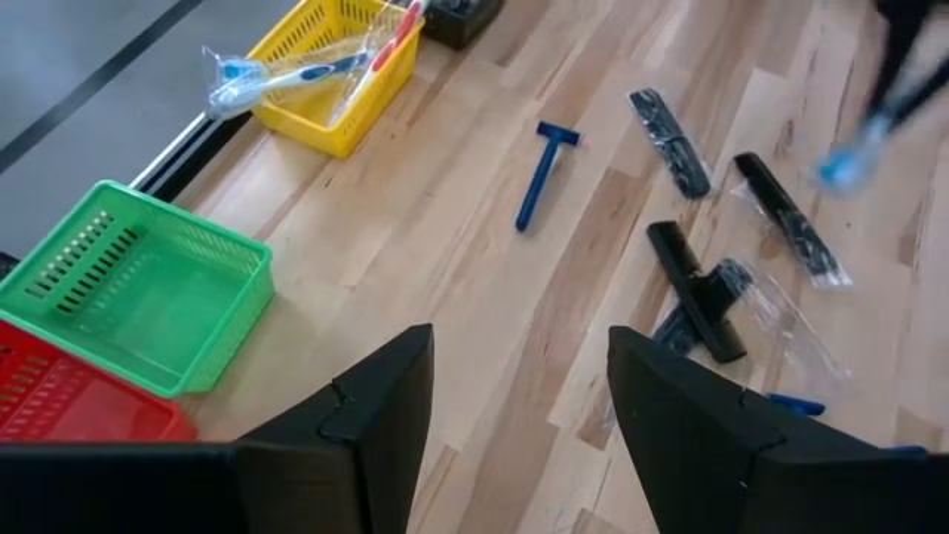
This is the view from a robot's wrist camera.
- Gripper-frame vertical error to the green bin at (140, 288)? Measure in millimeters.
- 85 mm down
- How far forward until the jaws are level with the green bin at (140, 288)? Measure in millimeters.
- 250 mm
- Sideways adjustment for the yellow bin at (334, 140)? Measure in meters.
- 0.129 m left
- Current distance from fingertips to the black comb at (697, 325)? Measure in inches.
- 12.0 in
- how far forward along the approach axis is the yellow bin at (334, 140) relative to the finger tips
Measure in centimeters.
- 31.1 cm
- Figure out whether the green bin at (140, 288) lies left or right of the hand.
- left
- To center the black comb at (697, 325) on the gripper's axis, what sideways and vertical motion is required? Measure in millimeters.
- 159 mm right / 110 mm down
